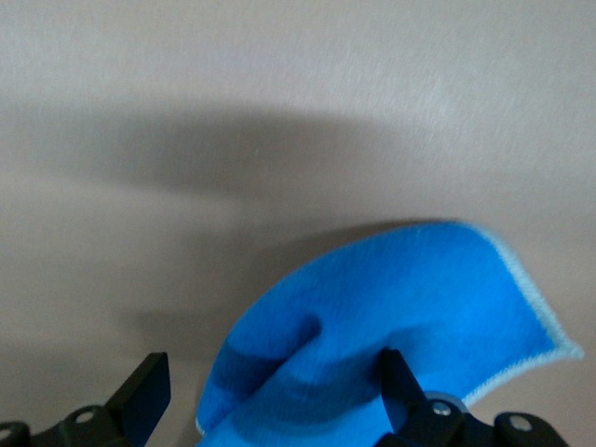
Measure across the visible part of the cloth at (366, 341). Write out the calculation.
Actual span ~ 15.7 cm
Endpoints: (197, 411), (528, 276)
Apparent span = sqrt((528 - 197)**2 + (411 - 276)**2) = 357 px
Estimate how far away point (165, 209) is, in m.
0.158
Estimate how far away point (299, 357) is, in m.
0.135
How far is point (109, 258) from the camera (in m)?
0.167
